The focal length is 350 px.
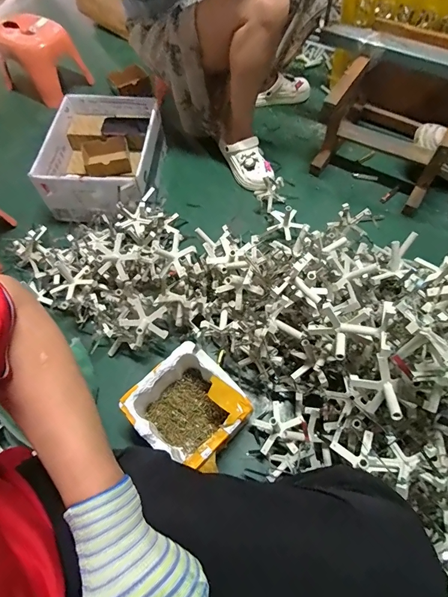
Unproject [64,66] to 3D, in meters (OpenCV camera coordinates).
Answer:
(-0.586, -0.851, 1.285)

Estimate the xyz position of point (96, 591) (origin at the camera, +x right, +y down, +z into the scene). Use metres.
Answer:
(-0.092, 0.212, 0.253)

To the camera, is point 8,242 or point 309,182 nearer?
point 8,242

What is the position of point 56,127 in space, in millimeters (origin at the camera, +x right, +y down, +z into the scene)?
(-499, -512, 1044)

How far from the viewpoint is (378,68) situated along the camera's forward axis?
45.87 inches

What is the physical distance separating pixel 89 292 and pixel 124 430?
337 mm

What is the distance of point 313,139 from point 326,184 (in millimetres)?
187

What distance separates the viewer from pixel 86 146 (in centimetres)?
105.1

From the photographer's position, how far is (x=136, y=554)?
26.8 centimetres

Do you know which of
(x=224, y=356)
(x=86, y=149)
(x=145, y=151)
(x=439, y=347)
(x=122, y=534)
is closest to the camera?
(x=122, y=534)

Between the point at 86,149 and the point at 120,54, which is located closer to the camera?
the point at 86,149

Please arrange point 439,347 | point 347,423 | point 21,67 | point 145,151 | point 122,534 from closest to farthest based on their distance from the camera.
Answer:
point 122,534
point 439,347
point 347,423
point 145,151
point 21,67

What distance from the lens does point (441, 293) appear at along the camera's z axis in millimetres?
566

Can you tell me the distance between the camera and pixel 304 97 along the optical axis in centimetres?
131.4

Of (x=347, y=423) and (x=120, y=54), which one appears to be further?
(x=120, y=54)

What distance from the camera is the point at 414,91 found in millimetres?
1157

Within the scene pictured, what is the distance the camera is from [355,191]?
1090 mm

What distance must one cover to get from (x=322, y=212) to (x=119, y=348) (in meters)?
0.724

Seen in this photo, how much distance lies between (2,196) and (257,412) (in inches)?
44.58

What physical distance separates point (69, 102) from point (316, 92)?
0.912 m

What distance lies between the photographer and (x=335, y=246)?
2.585ft

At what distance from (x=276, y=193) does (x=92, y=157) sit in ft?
1.897

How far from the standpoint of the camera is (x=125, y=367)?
2.748ft
